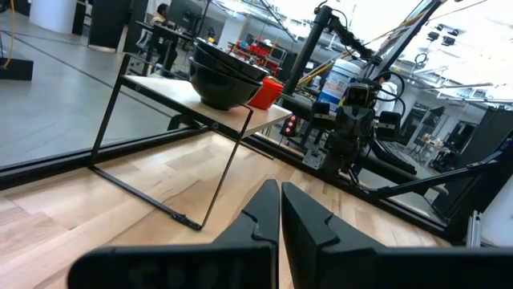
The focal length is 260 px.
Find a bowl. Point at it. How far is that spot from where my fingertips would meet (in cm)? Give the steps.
Where the fingertips would meet: at (282, 192), depth: about 11.0 cm
Bowl: at (225, 92), depth: about 43.4 cm
Forward = object depth - fingertip depth = 43.4 - 11.0 = 32.4 cm
Right of the fingertips: about -6.5 cm
Down from the fingertips: about -11.0 cm
Distance = sqrt(forward^2 + right^2 + down^2) = sqrt(32.4^2 + (-6.5)^2 + (-11.0)^2) = 34.8 cm
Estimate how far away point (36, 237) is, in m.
0.309
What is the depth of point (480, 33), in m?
3.992
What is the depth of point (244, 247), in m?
0.037
